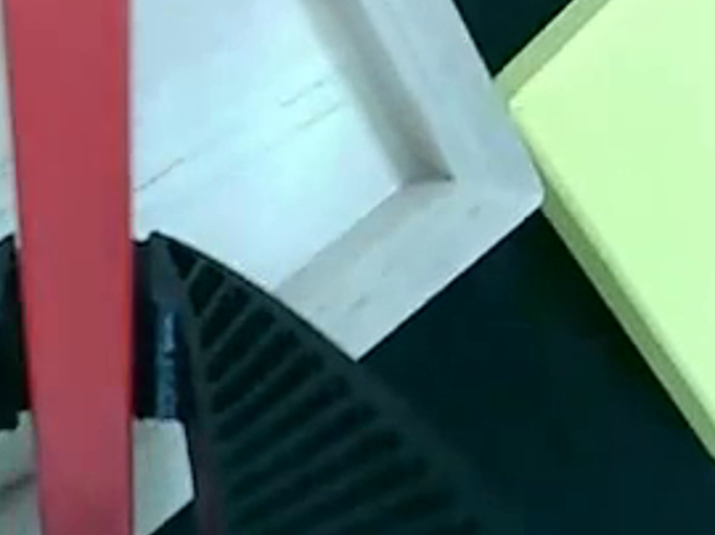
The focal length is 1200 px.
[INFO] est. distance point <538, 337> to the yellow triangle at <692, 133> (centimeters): 3.8
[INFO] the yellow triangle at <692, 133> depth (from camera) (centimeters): 18.3
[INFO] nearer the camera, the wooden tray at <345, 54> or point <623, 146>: wooden tray at <345, 54>
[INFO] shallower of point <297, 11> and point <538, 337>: point <297, 11>
